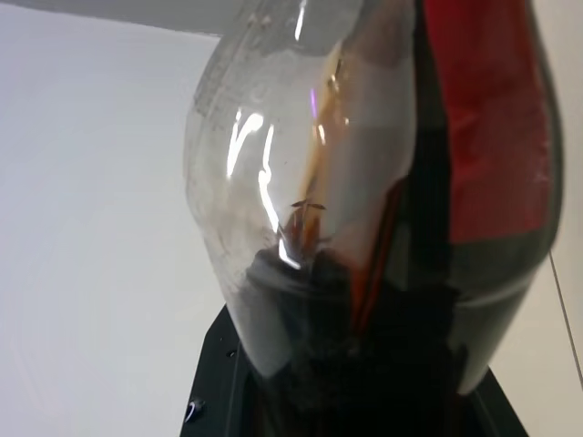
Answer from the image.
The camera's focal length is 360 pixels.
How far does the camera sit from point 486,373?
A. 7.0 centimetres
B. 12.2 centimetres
A
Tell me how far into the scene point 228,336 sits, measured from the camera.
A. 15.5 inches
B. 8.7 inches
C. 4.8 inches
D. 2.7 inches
D
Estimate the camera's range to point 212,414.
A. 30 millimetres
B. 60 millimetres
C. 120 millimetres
B
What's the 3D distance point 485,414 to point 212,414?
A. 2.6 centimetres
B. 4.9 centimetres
B
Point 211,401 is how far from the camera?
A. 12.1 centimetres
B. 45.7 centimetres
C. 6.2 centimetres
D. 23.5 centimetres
C
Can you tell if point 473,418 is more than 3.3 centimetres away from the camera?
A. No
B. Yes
B
